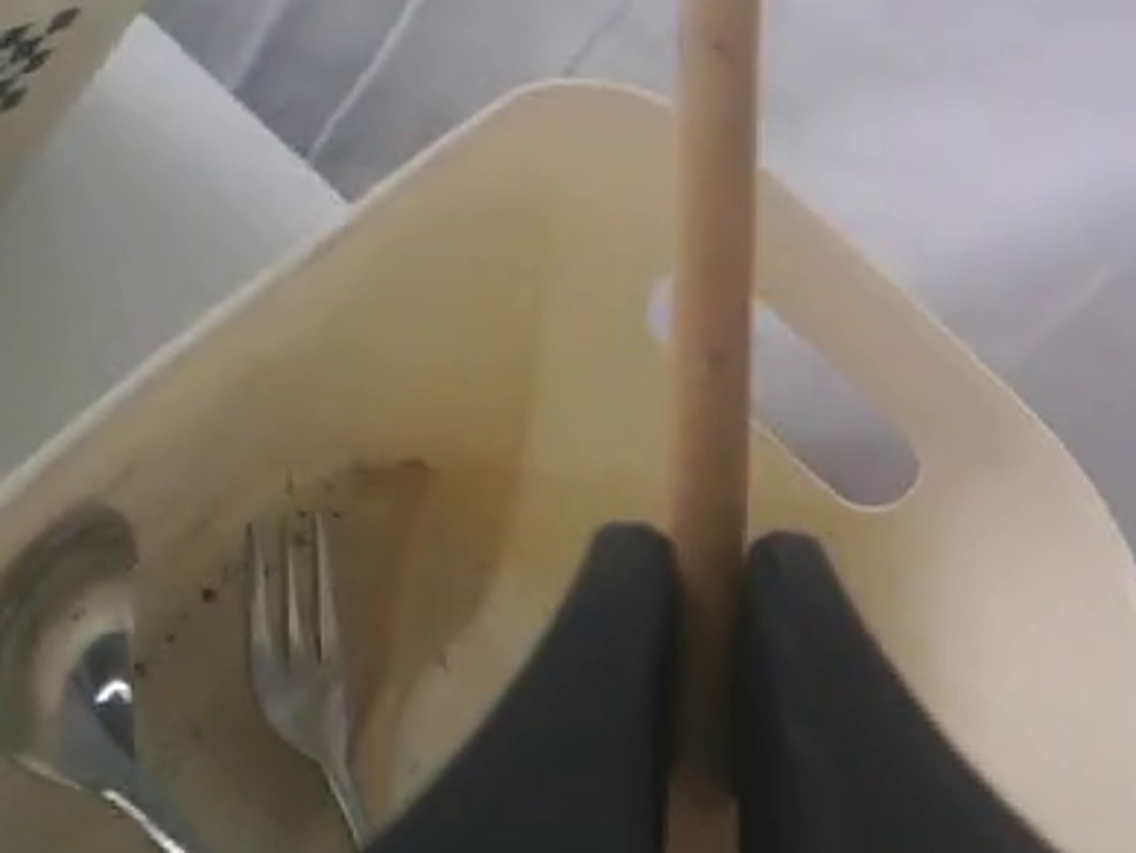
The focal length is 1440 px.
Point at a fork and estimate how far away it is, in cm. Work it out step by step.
Location: (296, 661)
Edge pixels: (254, 690), (343, 677)
Size in the image = sqrt((343 - 254)^2 + (690 - 677)^2) = 90 px
True size: about 2.2 cm
Depth = focal length * true size / size in the image = 1440 * 2.2 / 90 = 35.2 cm
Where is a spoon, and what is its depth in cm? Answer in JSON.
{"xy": [83, 559], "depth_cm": 21.5}
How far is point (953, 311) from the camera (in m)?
0.46
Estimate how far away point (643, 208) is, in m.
0.33
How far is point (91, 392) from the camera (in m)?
0.37
